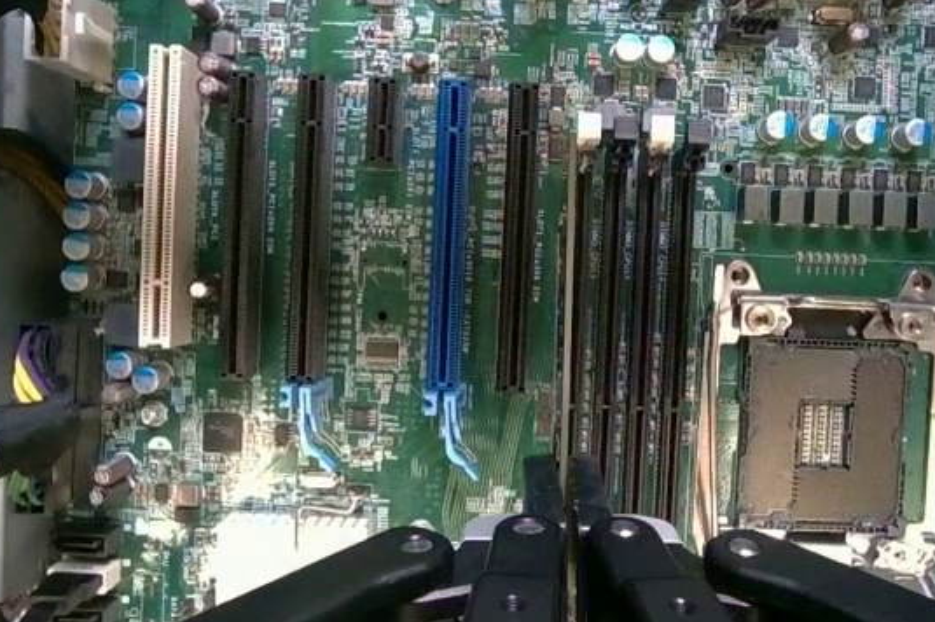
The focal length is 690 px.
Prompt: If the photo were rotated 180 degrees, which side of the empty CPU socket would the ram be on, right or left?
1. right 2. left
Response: 1. right

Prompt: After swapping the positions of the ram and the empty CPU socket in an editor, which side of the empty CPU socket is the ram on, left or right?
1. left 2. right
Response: 2. right

